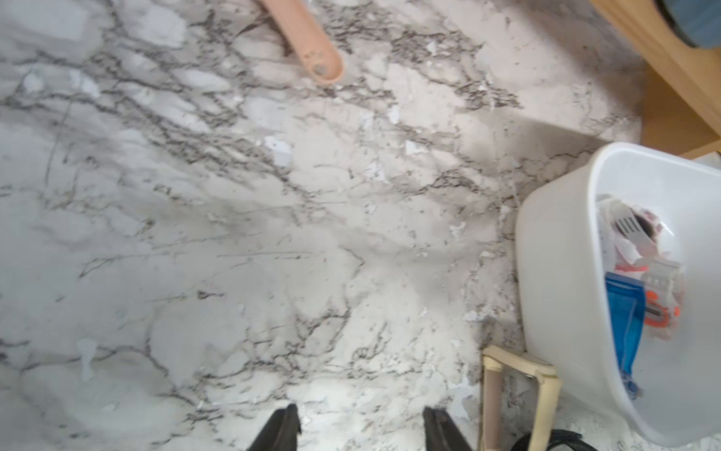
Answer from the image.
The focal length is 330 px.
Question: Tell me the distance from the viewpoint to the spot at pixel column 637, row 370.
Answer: Close to 10 inches.

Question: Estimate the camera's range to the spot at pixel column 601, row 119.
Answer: Around 13 inches.

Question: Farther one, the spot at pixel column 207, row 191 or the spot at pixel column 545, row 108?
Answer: The spot at pixel column 545, row 108, by depth.

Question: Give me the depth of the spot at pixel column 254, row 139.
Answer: I'd say 7 inches.

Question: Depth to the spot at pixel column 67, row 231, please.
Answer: About 5 inches from the camera.

